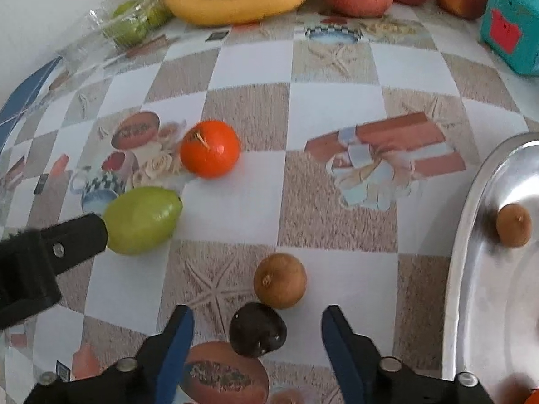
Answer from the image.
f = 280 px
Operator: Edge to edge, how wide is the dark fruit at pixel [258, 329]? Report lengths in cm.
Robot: It's about 2.8 cm across.
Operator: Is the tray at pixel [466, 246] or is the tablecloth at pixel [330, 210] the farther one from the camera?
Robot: The more distant is the tablecloth.
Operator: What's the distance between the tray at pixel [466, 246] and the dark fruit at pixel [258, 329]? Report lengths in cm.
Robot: The distance is about 10.2 cm.
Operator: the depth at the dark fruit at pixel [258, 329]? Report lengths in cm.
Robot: I'd estimate 12.2 cm.
